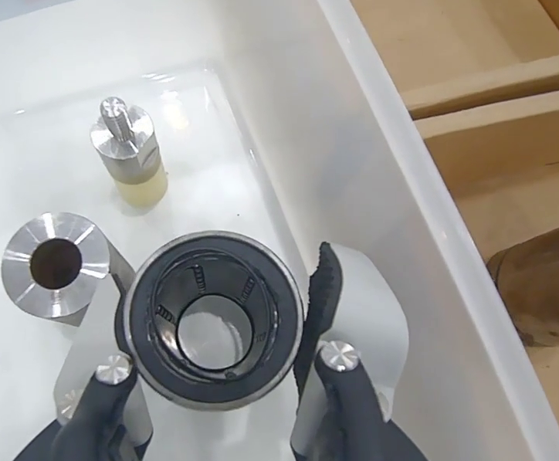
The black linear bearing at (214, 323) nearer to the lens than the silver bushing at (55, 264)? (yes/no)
No.
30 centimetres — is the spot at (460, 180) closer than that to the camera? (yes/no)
Yes.
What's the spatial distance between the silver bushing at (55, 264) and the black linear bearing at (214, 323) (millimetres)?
Close to 75 millimetres.
